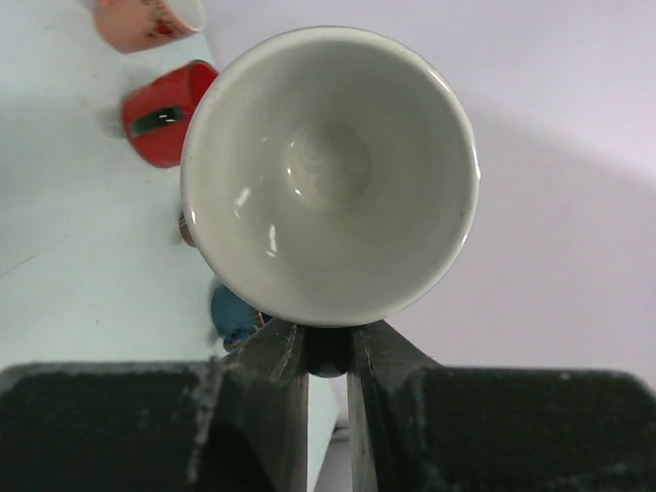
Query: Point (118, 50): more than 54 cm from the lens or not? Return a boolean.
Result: false
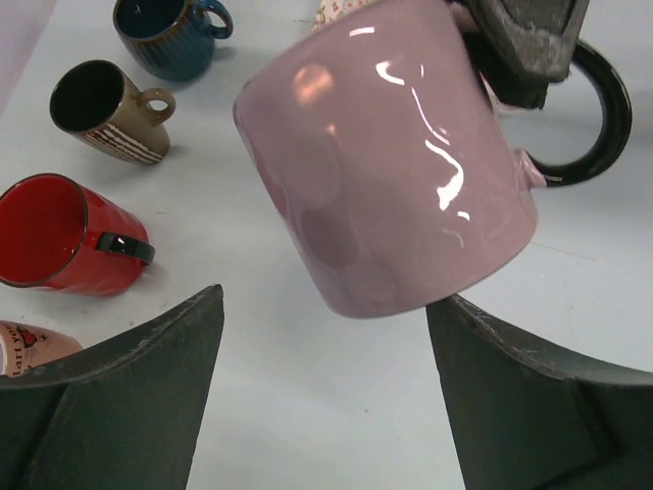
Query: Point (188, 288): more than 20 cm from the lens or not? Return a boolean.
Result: true
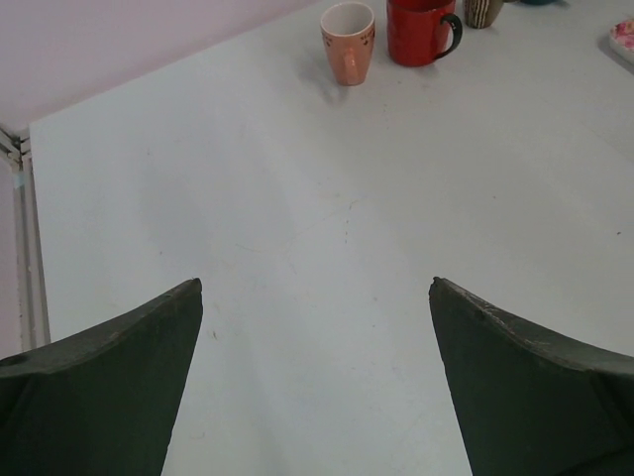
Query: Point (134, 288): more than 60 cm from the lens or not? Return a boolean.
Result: false
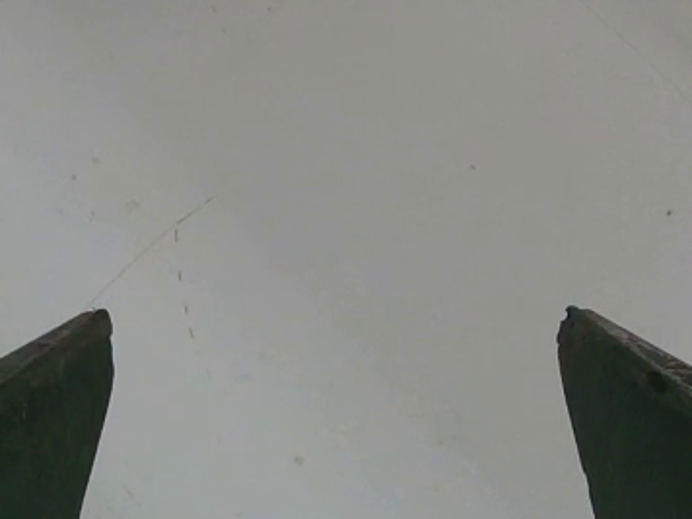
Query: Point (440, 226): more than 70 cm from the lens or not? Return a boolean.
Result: false
